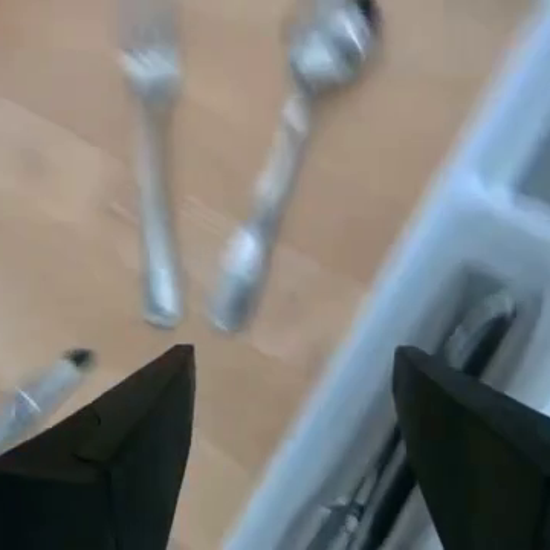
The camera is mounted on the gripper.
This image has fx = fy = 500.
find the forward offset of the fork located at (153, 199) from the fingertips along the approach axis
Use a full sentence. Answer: The gripper's remaining advance to be level with the fork located at (153, 199) is 6.1 in.
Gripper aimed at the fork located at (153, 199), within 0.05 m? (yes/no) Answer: no
